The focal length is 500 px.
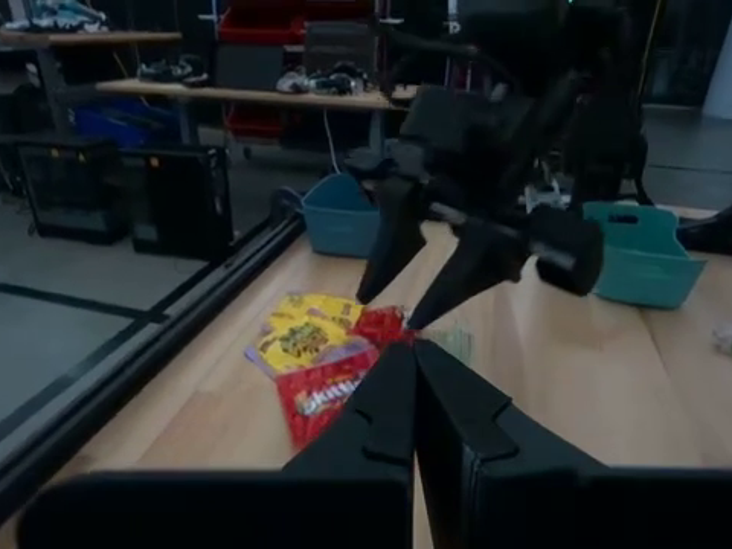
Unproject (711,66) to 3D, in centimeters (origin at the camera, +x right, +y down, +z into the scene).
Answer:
(314.2, -189.4, 451.7)

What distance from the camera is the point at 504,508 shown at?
0.052 m

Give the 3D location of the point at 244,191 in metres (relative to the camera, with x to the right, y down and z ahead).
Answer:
(-0.796, -0.544, 3.235)

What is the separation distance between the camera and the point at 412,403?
0.076 metres

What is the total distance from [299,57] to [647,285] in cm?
296.0

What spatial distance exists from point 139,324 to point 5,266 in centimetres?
98.1

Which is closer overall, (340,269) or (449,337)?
(449,337)

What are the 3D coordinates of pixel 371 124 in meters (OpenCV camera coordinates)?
(0.027, -0.797, 2.632)

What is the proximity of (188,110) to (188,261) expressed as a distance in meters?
1.058

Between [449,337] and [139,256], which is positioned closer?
[449,337]

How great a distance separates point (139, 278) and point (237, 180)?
52.93 inches

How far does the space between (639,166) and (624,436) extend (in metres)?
0.403

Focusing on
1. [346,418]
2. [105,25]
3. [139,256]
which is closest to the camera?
[346,418]

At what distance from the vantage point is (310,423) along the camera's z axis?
1.087 feet

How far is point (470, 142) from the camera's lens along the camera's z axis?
27.4cm

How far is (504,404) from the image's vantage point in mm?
74

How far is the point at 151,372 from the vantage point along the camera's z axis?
373 mm

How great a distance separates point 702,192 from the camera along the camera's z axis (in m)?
3.198

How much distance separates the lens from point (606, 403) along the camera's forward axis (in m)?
0.364

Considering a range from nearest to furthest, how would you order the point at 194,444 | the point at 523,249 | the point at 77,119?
the point at 523,249, the point at 194,444, the point at 77,119

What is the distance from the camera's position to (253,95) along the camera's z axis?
238.1 cm

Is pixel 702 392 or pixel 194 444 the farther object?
pixel 702 392

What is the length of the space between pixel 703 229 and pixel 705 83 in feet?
16.791
